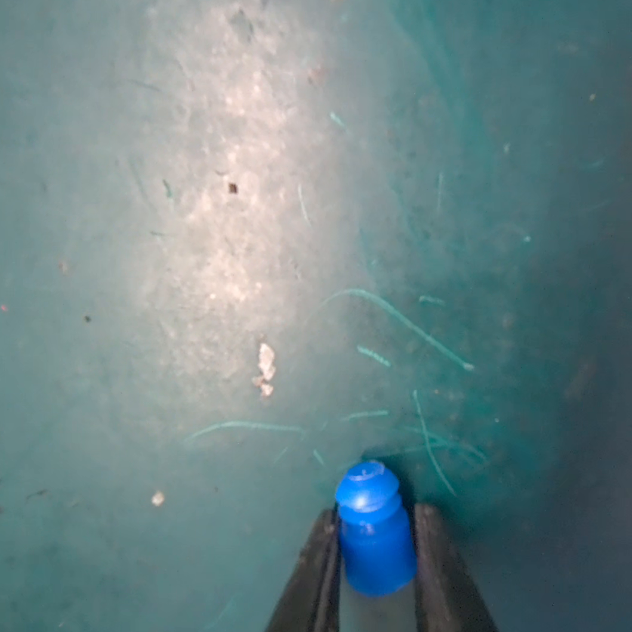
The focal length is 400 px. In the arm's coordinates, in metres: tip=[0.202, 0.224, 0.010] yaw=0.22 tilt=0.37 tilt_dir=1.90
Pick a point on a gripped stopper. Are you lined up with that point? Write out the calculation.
Gripped stopper: at (375, 548)
Where the gripper would land: (370, 536)
Error right in the picture ~ 0.002 m
Error up in the picture ~ 0.004 m
Picture right, in the arm's axes = (cos(yaw), sin(yaw)) = (cos(0.22), sin(0.22)) = (0.976, 0.218)
Picture up, in the arm's axes = (-sin(yaw), cos(yaw)) = (-0.218, 0.976)
Move = error right * picture right + error up * picture up = 0.002 * (0.976, 0.218) + 0.004 * (-0.218, 0.976) = (0.001, 0.004) m
Goal = tip + move = (0.202, 0.224) + (0.001, 0.004) = (0.203, 0.228) m
Length of the move = sqrt(0.001**2 + 0.004**2) = 0.004 m
Lined up (within 0.02 m)? 0.004 < 0.02, so yes
